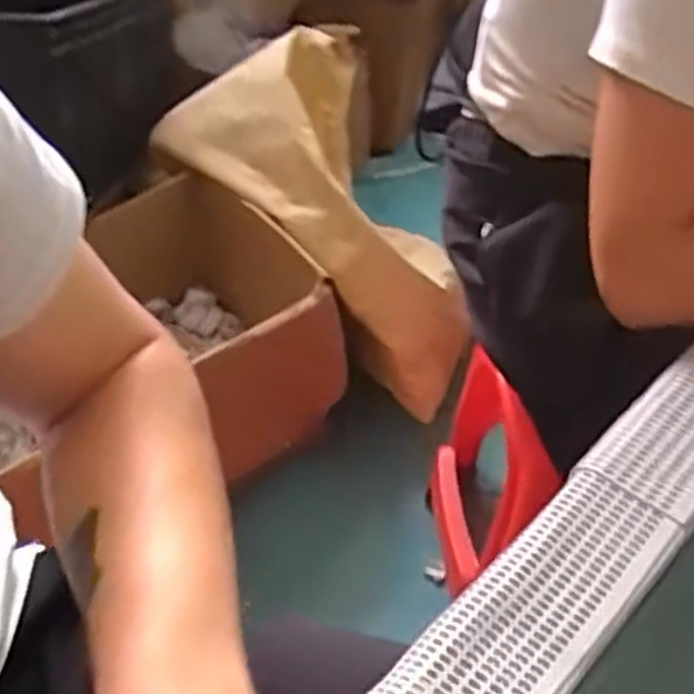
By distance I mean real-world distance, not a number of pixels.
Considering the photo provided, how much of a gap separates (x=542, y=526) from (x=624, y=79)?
0.26 m

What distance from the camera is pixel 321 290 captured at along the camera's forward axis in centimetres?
114.6

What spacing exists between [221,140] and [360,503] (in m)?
0.59

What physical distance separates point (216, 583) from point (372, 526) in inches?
39.07

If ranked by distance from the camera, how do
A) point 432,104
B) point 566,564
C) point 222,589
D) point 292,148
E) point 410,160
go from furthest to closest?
point 410,160 > point 292,148 > point 432,104 > point 566,564 > point 222,589

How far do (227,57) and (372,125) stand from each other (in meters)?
0.36

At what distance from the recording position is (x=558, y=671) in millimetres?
371

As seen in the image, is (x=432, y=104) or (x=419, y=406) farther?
(x=419, y=406)

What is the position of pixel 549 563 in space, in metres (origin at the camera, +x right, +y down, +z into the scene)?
(0.095, 0.102, 0.407)

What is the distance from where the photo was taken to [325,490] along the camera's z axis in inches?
53.28

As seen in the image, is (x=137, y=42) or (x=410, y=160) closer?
(x=137, y=42)

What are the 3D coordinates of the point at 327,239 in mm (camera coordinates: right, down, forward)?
(-28, -156, 1235)

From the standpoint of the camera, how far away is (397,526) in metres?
1.30

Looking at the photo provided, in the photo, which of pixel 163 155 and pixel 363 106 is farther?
pixel 363 106

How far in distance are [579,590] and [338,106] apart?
3.332 ft

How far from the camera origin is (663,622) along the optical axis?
1.292 ft

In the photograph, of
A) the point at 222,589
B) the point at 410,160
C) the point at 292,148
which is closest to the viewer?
the point at 222,589

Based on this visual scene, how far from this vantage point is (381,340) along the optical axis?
50.56 inches

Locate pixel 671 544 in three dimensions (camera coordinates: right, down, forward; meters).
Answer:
(0.157, 0.095, 0.417)

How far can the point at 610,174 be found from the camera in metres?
0.52

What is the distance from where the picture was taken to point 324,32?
1254 mm

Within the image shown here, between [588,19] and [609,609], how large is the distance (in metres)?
0.37

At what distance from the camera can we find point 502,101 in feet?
2.28
